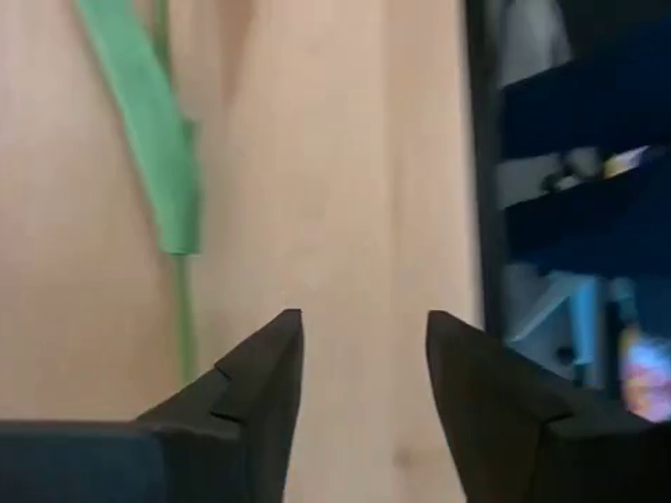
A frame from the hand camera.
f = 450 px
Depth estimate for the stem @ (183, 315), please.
15.4cm
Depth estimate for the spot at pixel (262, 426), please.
6.3cm
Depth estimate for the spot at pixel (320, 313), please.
18.6cm
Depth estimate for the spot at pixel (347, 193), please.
19.9cm
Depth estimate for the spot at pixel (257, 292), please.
17.1cm
